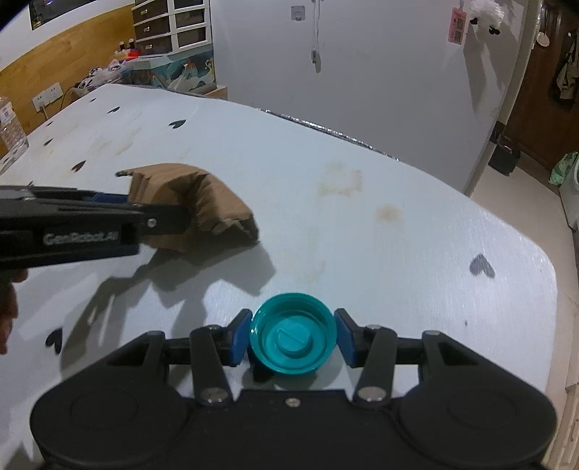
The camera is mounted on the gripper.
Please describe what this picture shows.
A black gripper is positioned over a white table with dark leaf-like or heart-shaped marks, with a round teal object between its jaws and a crumpled brown object nearby.
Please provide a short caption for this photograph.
Gripper and teal object above a white table
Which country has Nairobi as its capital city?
Nairobi is the capital city of Kenya.
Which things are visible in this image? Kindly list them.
The image shows a black gripper, a round teal object, a crumpled brown object, a white table with dark marks, a plain partition and a wooden cabinet.
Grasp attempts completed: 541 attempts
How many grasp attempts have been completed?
A total of 541 grasp attempts have been completed.
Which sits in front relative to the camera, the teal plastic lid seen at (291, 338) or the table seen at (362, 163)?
the teal plastic lid
